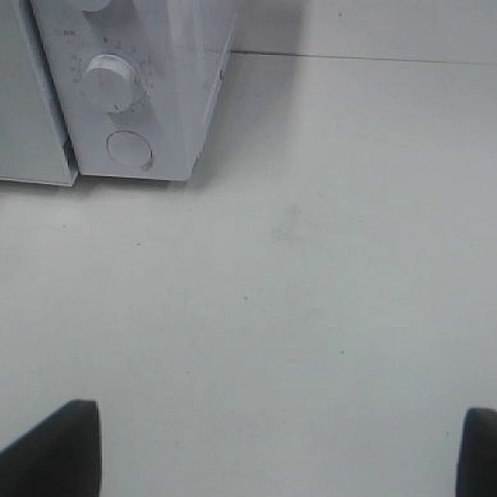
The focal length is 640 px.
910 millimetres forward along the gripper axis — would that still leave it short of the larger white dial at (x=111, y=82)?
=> No
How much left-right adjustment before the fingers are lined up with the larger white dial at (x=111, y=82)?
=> 4.5 inches left
